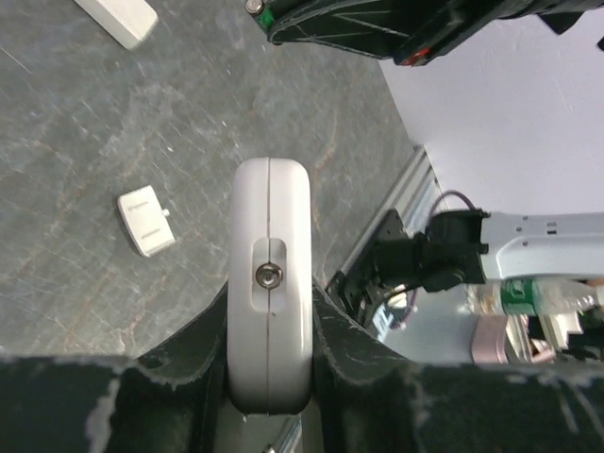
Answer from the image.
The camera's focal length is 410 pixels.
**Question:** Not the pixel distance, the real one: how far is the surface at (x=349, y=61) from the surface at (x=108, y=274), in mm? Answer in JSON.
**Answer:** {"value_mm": 473}

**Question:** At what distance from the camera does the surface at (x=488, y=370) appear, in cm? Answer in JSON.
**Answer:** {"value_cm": 3.4}

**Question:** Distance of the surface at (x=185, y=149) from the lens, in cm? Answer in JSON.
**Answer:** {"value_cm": 35.0}

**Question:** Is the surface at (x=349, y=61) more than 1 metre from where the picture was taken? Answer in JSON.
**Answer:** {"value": false}

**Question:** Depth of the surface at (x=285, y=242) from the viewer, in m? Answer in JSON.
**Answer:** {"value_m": 0.080}

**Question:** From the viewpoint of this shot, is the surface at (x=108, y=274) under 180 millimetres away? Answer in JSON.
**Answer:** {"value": false}

